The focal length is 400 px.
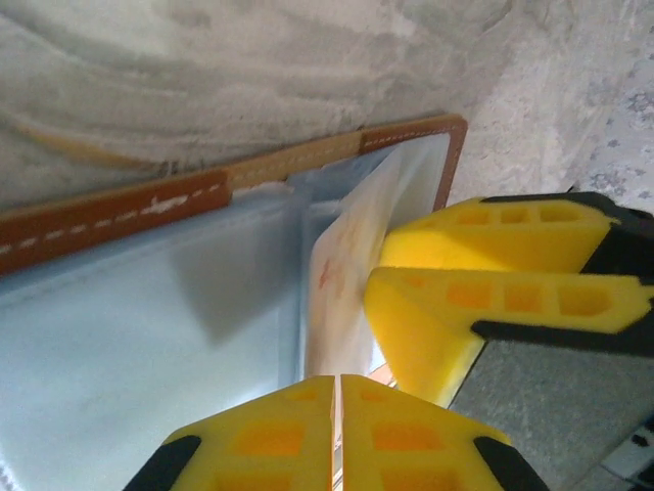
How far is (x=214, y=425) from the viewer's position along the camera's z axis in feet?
0.218

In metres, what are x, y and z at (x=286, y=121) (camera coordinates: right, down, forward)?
(-0.009, -0.025, 0.081)

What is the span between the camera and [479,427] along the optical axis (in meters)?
0.065

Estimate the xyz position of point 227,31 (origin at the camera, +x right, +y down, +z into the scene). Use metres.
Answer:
(-0.016, -0.034, 0.063)

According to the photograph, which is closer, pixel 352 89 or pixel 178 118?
pixel 178 118

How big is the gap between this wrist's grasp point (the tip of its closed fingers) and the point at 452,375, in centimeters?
2.6

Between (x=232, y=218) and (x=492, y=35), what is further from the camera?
(x=492, y=35)

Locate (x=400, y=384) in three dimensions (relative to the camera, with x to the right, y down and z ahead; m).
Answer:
(0.018, 0.036, 0.106)

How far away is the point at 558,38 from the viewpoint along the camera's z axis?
19.8 centimetres

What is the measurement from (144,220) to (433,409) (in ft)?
0.192

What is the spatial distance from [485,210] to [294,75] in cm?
8.0

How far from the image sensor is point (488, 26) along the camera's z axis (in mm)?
133

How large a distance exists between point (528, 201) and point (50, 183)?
0.127 m

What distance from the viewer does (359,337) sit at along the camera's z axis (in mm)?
132

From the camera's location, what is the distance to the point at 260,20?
0.066 metres

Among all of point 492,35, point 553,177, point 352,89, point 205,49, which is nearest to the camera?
point 205,49

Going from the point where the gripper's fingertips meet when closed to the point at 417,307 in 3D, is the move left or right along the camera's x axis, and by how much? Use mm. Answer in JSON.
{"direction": "right", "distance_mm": 18}

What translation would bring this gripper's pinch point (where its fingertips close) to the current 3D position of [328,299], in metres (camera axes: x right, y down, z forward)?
(-0.002, -0.022, 0.007)

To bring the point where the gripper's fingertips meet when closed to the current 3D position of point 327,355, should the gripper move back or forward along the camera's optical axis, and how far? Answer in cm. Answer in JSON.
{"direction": "forward", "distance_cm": 1.8}

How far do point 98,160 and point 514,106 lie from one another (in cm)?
18.9

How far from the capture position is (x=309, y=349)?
10.0cm

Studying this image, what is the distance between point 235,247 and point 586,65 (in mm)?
305

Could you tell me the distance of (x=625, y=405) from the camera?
0.076 m

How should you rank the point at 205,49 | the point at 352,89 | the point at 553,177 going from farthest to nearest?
the point at 553,177, the point at 352,89, the point at 205,49

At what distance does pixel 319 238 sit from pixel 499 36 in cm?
11.1

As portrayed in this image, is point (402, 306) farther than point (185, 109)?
Yes

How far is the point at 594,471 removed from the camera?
9.1 centimetres
